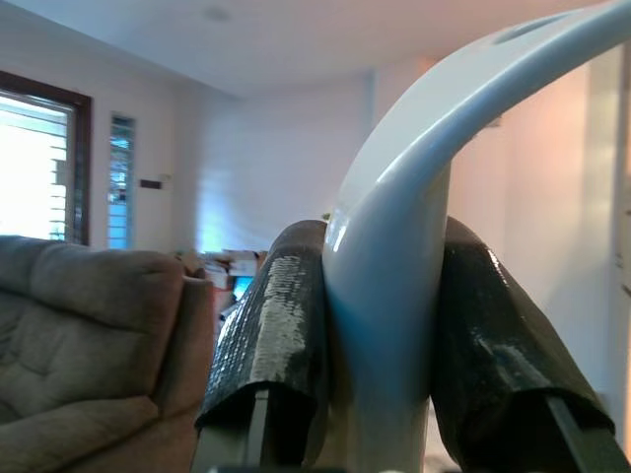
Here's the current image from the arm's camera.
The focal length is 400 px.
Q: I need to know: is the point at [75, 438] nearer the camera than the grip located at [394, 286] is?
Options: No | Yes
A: No
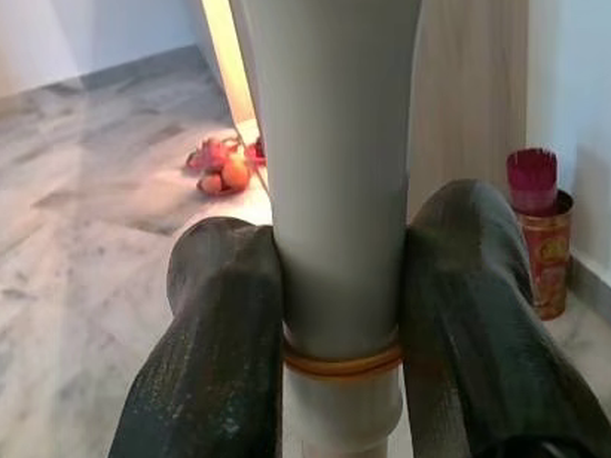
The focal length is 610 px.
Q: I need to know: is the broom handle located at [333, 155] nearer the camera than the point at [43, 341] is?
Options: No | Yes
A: Yes
